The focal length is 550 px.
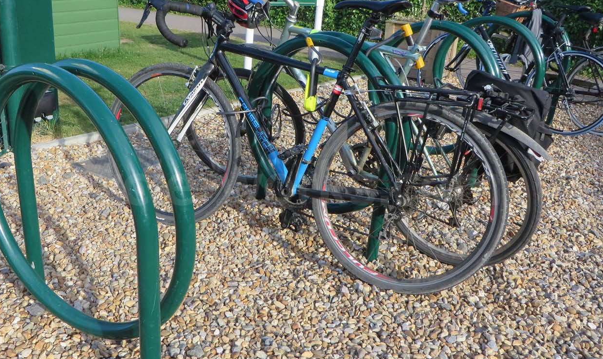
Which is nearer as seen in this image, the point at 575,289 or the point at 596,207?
the point at 575,289

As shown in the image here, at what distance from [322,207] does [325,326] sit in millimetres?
635

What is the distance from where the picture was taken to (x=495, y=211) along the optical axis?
2556 mm

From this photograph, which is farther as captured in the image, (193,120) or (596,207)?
(596,207)

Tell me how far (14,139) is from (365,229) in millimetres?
2054

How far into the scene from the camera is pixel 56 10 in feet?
22.7

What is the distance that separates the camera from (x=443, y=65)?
5250 mm

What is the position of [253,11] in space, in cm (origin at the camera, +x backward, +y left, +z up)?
(-312, 27, 95)

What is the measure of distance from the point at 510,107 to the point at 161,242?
2039 millimetres

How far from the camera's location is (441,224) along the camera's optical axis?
3.47 metres

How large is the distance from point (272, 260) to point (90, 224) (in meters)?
1.18

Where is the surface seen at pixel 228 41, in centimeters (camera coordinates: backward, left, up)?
(-331, 45, 83)

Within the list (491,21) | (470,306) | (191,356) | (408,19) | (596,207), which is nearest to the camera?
(191,356)

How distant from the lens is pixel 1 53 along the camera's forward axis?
3.96 meters

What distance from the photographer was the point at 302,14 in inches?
501

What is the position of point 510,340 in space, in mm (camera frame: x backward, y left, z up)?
(-2530, -954, -738)

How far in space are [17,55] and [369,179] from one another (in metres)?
2.76

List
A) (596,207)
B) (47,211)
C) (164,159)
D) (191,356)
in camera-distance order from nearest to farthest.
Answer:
(164,159) → (191,356) → (47,211) → (596,207)

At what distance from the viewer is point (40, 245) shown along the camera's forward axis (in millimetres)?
2606

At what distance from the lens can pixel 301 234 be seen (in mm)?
3322

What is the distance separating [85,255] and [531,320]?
2.35 meters

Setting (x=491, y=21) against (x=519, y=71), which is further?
(x=519, y=71)

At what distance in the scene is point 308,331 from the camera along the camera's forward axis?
8.24 feet
